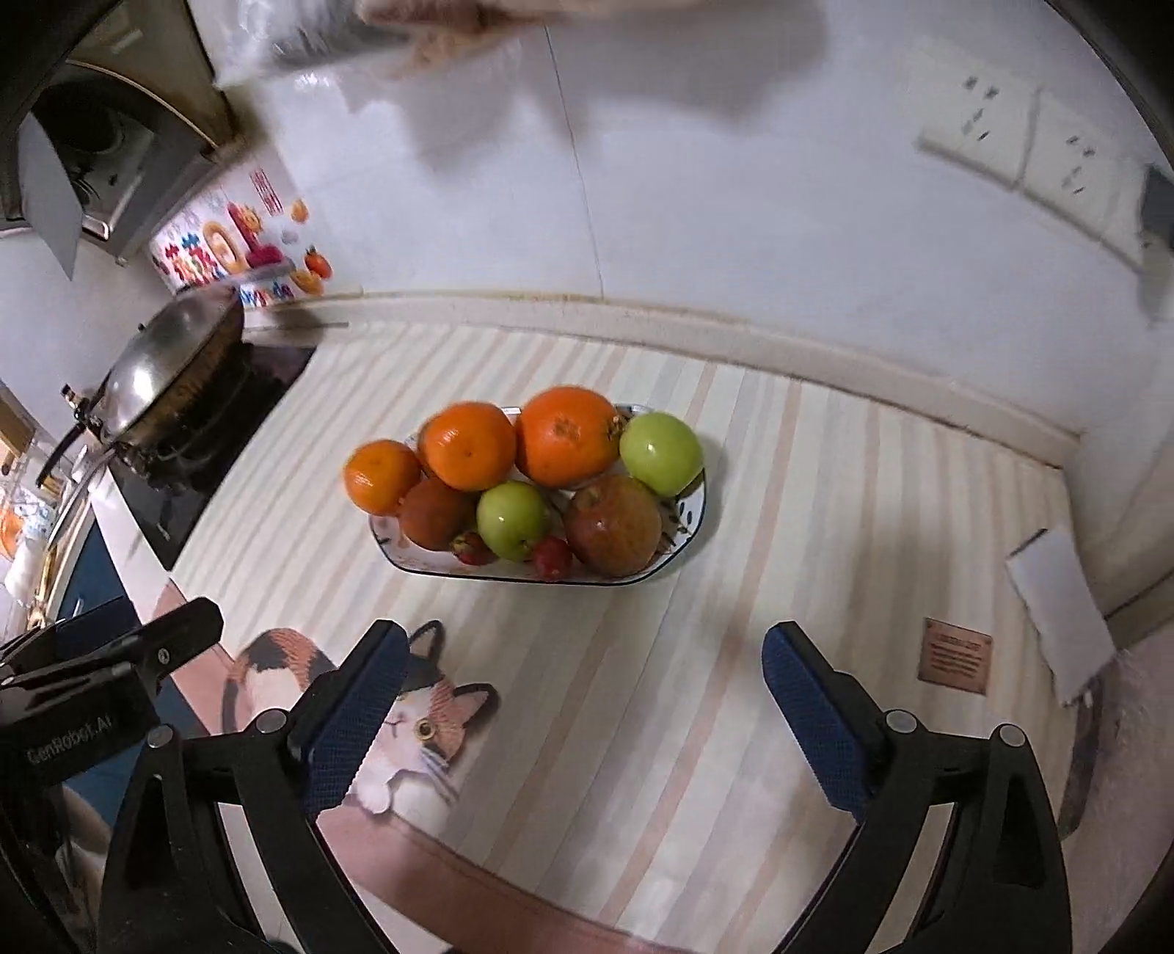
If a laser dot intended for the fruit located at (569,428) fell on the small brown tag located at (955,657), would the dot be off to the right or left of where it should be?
right
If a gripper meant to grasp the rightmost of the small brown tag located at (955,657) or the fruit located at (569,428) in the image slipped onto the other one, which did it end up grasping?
the fruit
